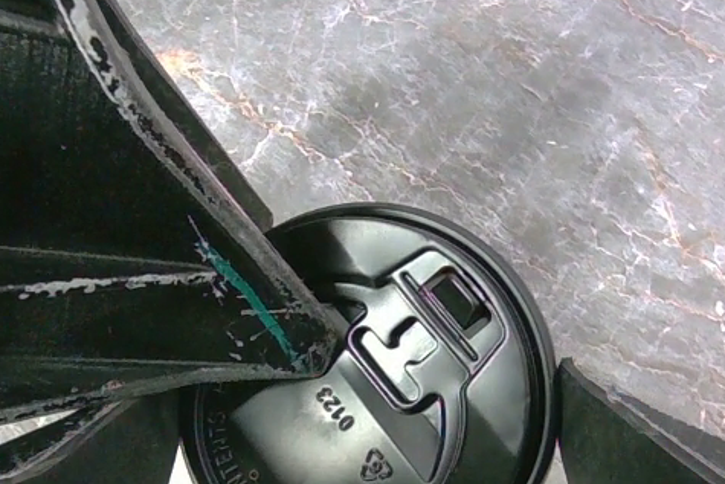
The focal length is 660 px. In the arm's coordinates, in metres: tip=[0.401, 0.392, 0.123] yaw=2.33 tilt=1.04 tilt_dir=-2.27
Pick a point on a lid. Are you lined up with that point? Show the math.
Lid: at (368, 467)
Spot straight below the gripper: (365, 380)
Error right in the picture ≈ 0.003 m
Error up in the picture ≈ -0.019 m
Picture right, in the arm's axes = (cos(yaw), sin(yaw)) = (cos(2.33), sin(2.33)) = (-0.688, 0.725)
Picture up, in the arm's axes = (-sin(yaw), cos(yaw)) = (-0.725, -0.688)
Move = error right × picture right + error up × picture up = 0.003 × (-0.688, 0.725) + (-0.019) × (-0.725, -0.688) = (0.012, 0.015) m
Target = tip + move = (0.401, 0.392) + (0.012, 0.015) = (0.413, 0.407) m
Length of the move = √(0.012² + 0.015²) = 0.019 m
Lined up (within 0.02 m)? 0.019 < 0.02, so yes
